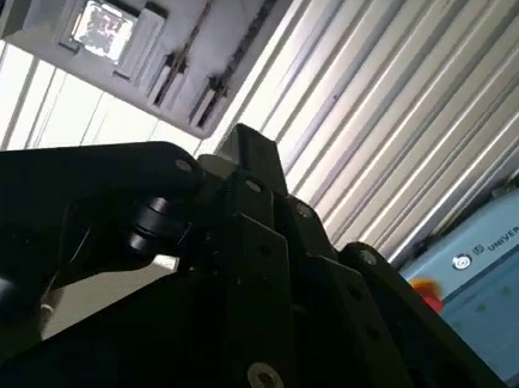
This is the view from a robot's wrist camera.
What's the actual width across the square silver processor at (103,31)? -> 0.036 metres
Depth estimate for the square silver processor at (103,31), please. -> 0.329 metres
